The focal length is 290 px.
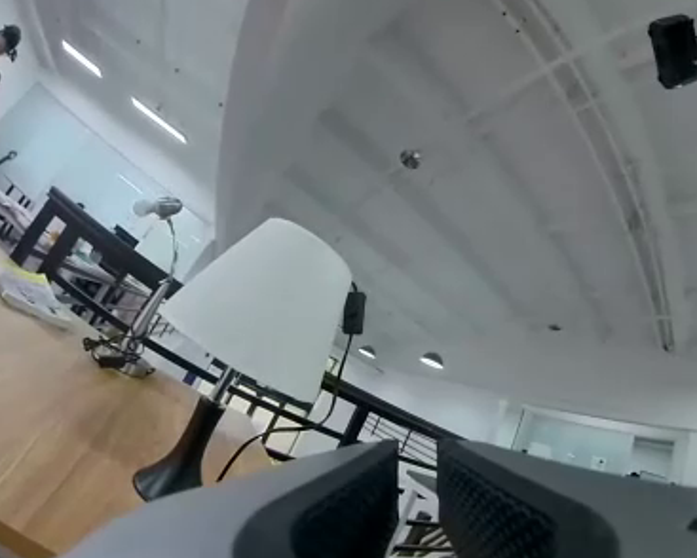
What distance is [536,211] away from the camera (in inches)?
108.10

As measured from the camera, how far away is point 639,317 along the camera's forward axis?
2.79 m

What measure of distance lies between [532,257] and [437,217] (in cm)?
142.3

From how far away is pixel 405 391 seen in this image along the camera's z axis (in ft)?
23.45

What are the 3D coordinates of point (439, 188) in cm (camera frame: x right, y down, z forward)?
(109.1, -113.7, 336.0)

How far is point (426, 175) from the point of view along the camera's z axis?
3.31m

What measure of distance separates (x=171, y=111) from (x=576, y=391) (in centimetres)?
880.1

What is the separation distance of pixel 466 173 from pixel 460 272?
2042mm

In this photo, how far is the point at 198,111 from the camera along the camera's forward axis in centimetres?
436.7

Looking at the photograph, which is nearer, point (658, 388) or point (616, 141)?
point (616, 141)

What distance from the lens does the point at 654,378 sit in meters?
2.78

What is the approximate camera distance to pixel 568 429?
448.7 cm

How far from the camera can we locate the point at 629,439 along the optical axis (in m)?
3.38

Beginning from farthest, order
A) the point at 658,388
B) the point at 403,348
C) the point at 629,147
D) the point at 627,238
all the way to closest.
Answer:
the point at 403,348 > the point at 658,388 > the point at 627,238 > the point at 629,147

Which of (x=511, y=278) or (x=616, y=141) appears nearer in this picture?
(x=616, y=141)

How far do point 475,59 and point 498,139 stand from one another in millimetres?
791

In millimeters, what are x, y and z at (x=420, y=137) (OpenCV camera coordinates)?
(731, -1557, 2910)

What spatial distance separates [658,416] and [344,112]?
6325mm

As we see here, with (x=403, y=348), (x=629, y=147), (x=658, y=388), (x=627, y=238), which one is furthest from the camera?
(x=403, y=348)

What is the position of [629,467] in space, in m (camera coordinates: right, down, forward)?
(5.337, 3.718, 3.203)

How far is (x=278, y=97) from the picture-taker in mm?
2228

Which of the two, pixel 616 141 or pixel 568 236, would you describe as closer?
pixel 616 141

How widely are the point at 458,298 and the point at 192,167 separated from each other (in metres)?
6.03
